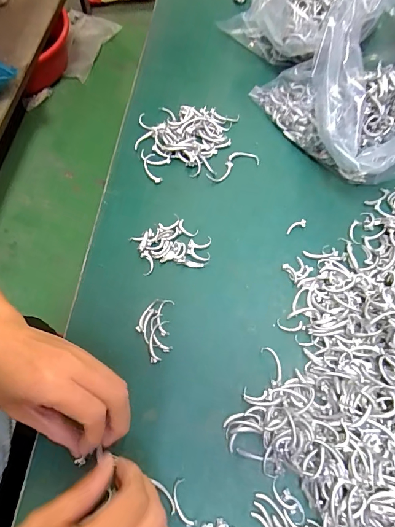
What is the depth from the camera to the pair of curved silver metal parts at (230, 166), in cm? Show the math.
Opposite edges: (209, 177), (256, 155)
Real size across the view ~ 5.3 cm
Size in pixels = sqrt((256 - 209)**2 + (177 - 155)**2) = 52 px
Focal length ~ 350 px
Distance = focal length * real size / size in pixels = 350 * 5.3 / 52 = 35.7 cm
